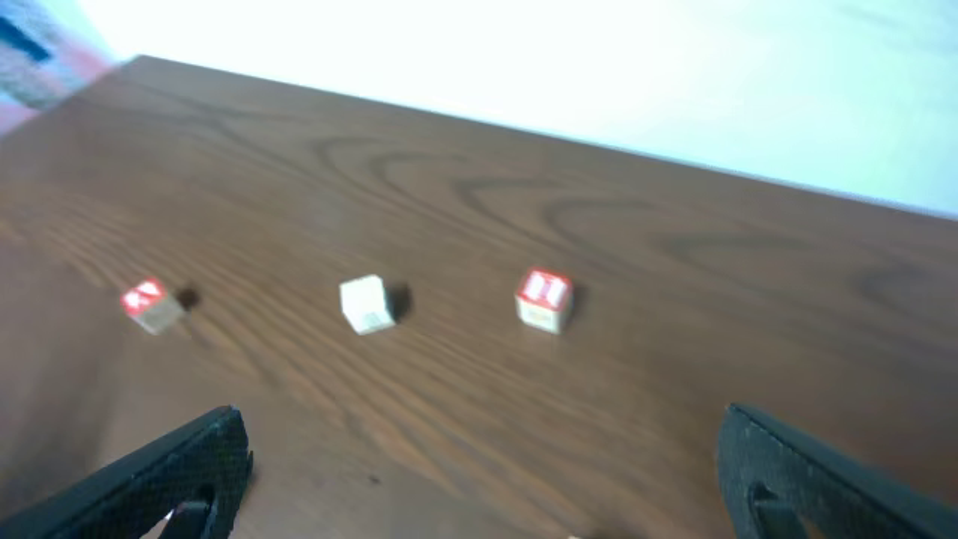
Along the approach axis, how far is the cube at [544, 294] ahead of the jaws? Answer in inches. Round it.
9
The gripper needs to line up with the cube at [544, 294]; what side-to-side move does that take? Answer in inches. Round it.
right: 2
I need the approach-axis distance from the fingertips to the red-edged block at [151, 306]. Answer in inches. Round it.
11
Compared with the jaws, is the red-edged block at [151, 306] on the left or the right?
left
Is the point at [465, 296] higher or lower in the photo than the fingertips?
higher
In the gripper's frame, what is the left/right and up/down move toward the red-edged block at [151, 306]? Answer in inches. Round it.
left: 11, then down: 5
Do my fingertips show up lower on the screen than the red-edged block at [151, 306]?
yes
